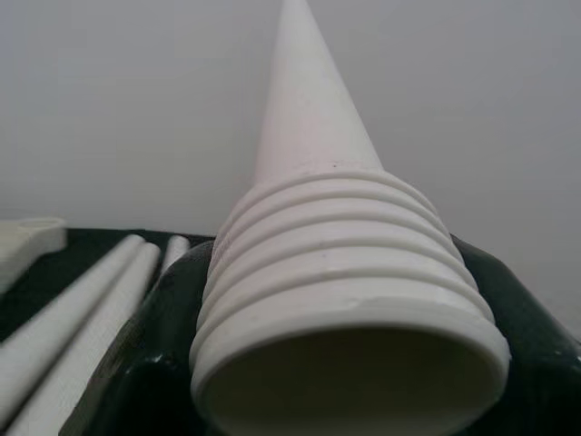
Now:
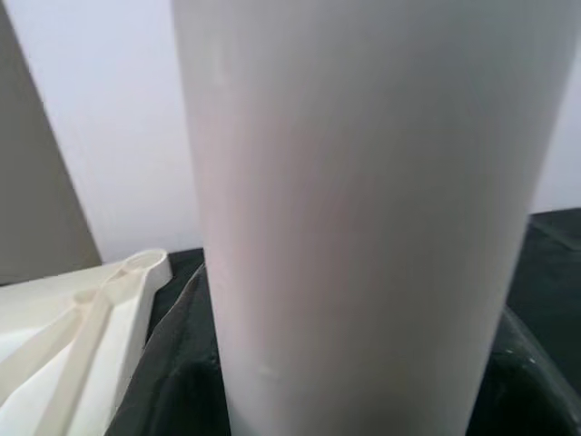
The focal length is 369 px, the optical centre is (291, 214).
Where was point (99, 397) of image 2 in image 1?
out of view
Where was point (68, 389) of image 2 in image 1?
out of view
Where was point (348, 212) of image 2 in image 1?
out of view
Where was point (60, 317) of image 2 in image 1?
out of view
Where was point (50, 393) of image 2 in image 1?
out of view
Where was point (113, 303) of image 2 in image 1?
out of view
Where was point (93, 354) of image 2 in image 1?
out of view
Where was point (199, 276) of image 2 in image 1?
on the gripper
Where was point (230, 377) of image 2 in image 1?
out of view
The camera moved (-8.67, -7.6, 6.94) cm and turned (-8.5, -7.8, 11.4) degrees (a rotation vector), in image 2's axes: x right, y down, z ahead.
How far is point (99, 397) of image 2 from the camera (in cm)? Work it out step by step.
Same point in image 1: out of view, so can't triangulate
Estimated depth ≈ 28.5 cm
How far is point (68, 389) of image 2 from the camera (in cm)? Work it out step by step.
Same point in image 1: out of view, so can't triangulate
Estimated depth ≈ 29.7 cm
